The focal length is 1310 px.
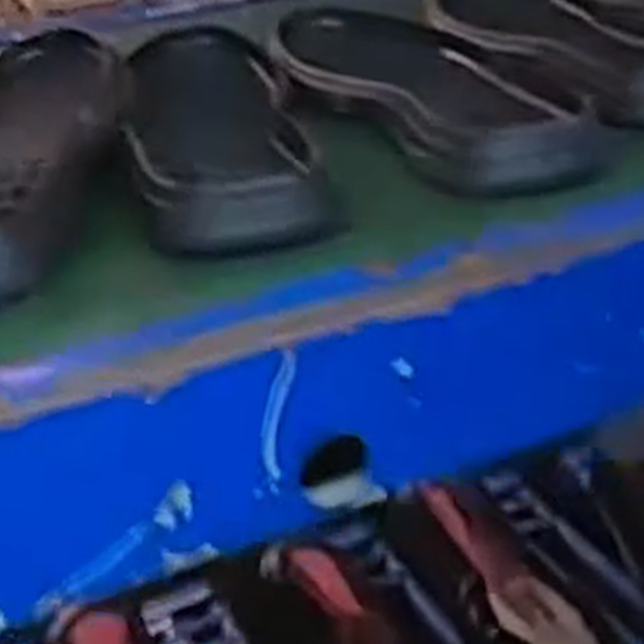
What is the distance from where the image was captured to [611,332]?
1.654 feet

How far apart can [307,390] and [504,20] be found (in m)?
0.391

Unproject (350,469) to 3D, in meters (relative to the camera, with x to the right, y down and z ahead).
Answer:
(0.010, 0.053, 0.470)

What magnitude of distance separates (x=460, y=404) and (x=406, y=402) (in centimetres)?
2.4

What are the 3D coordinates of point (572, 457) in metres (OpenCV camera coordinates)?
(0.226, 0.122, 1.175)

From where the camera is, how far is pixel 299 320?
1.464 ft

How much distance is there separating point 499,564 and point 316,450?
525mm

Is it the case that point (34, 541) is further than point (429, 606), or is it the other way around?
point (429, 606)

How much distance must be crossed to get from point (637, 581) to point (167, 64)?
586 millimetres

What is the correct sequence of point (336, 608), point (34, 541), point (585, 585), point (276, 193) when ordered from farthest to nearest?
point (585, 585) > point (336, 608) > point (276, 193) > point (34, 541)

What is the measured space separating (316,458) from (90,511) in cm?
8.1

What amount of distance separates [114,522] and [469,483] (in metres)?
0.644

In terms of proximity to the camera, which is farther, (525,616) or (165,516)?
(525,616)

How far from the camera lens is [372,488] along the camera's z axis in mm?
477

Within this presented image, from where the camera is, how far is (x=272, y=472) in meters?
0.454

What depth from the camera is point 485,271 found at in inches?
18.62

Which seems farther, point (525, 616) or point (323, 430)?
point (525, 616)

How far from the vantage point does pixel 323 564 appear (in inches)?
36.82

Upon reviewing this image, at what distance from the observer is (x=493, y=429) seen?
498mm

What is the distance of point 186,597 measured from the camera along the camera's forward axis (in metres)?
1.028

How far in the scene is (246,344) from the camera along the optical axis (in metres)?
0.437

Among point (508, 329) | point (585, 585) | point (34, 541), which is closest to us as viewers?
point (34, 541)

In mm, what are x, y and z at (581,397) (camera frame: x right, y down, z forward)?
(102, 30, 510)
